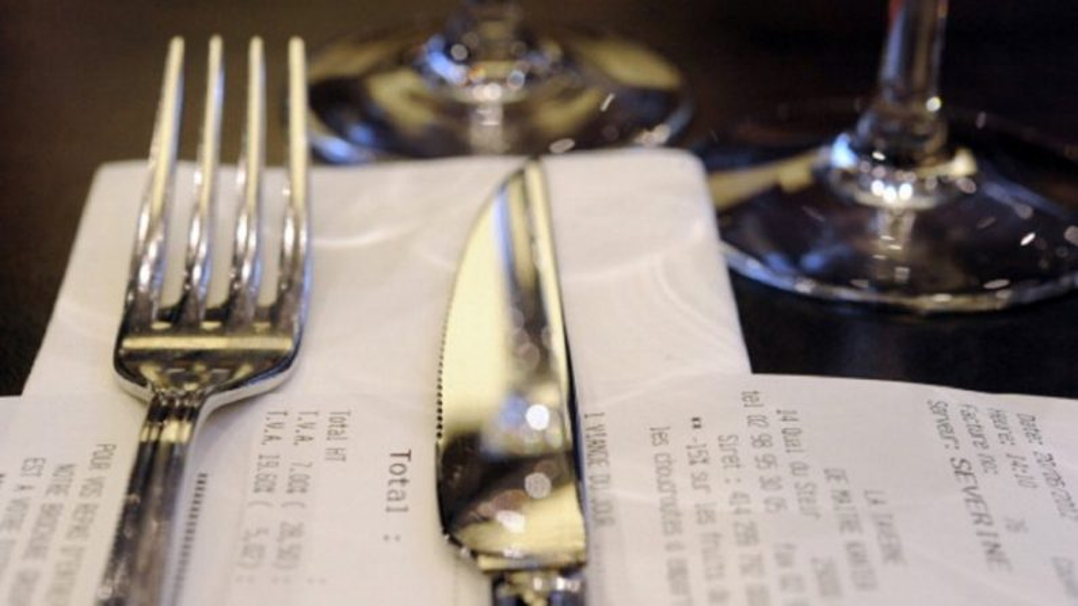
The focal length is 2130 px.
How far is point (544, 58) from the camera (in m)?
0.424
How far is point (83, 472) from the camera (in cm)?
28.4
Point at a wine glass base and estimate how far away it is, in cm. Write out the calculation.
Position in the image: (518, 122)
Edges: (312, 103), (689, 98)
Apparent size = sqrt((689 - 312)^2 + (103 - 98)^2) = 377 px
Physical size ≈ 7.1 cm
Depth = focal length * physical size / apparent size = 2130 * 7.1 / 377 = 40.1 cm
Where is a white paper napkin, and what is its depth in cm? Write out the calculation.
Position in the image: (415, 265)
Edges: (63, 286), (719, 259)
Apparent size = sqrt((719 - 63)^2 + (286 - 259)^2) = 657 px
Physical size ≈ 10.1 cm
Depth = focal length * physical size / apparent size = 2130 * 10.1 / 657 = 32.7 cm
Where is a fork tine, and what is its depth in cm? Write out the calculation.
Position in the image: (156, 199)
Edges: (137, 327), (178, 37)
Apparent size = sqrt((178 - 137)^2 + (327 - 37)^2) = 293 px
Physical size ≈ 4.5 cm
Depth = focal length * physical size / apparent size = 2130 * 4.5 / 293 = 32.7 cm
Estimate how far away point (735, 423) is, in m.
0.292
